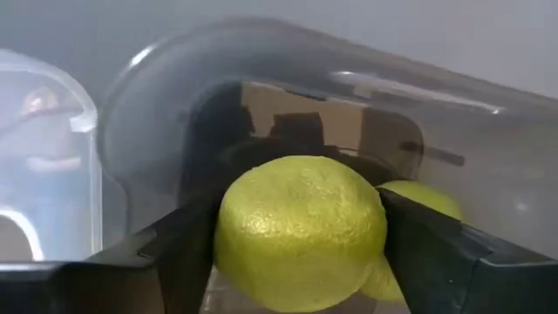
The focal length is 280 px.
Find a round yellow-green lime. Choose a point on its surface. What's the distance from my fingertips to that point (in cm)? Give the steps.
Where the fingertips would meet: pixel (305, 206), depth: about 10.9 cm
Round yellow-green lime: pixel (301, 231), depth: about 7.6 cm
Ahead = object depth - fingertip depth = 7.6 - 10.9 = -3.3 cm
Right of the fingertips: about -0.4 cm
Down from the fingertips: about 0.1 cm
Distance = sqrt(ahead^2 + right^2 + down^2) = sqrt((-3.3)^2 + (-0.4)^2 + 0.1^2) = 3.3 cm
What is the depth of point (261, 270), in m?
0.077
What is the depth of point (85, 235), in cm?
12.0
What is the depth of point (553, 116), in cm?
17.4
